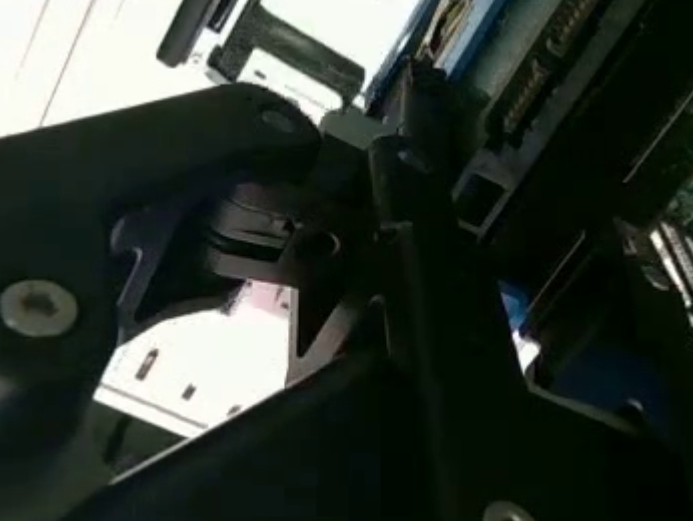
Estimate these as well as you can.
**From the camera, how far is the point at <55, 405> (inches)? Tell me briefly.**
Approximately 2.7 inches.

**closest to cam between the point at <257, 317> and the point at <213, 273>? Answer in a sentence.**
The closer one is the point at <213, 273>.

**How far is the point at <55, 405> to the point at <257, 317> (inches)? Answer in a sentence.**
The distance is about 22.0 inches.

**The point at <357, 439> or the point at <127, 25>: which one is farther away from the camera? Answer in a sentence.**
My answer is the point at <127, 25>.

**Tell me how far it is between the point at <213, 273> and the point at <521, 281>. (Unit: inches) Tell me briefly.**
Estimated: 2.1 inches.

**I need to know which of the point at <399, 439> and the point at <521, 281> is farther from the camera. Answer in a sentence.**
The farther one is the point at <521, 281>.

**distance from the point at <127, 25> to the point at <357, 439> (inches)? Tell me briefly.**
approx 18.8 inches

